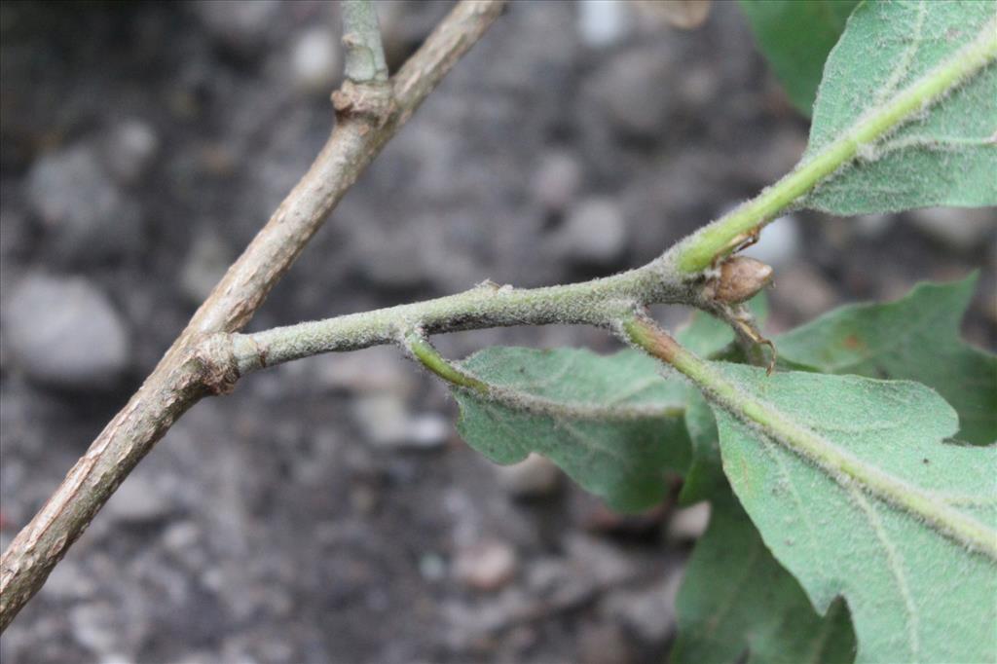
1. depth check: the green stem at pixel 441,363 vs the white stone at pixel 316,60, which is farther
Use a full sentence.
Comparing how far the green stem at pixel 441,363 and the white stone at pixel 316,60 are from the camera, the farther is the white stone.
2. Estimate how far from the lens the spot at pixel 500,138 is. Use a full sentence.
Looking through the camera, the spot at pixel 500,138 is about 20.6 cm away.
3. How far off is the hairy stem at pixel 458,318 from whoever took this picture? Use a full sentence.
From the lens, the hairy stem at pixel 458,318 is about 12.1 cm away.
4. Of the spot at pixel 962,144 and the spot at pixel 88,79, which is a longer way from the camera? Use a full sentence.
Between the spot at pixel 962,144 and the spot at pixel 88,79, the more distant from the lens is the spot at pixel 88,79.
5. The spot at pixel 235,346 is less than 9.5 cm from camera, true? Yes or no?
no
6. What is the direct line distance between the spot at pixel 235,346 and the hairy stem at pixel 458,318? Reply in plain English.
Straight-line distance, the spot at pixel 235,346 to the hairy stem at pixel 458,318: 1.9 cm.
7. How far is it from the white stone at pixel 316,60 over to the green stem at pixel 441,363? Use a full sentence.
distance from the white stone at pixel 316,60 to the green stem at pixel 441,363 is roughly 9.2 cm
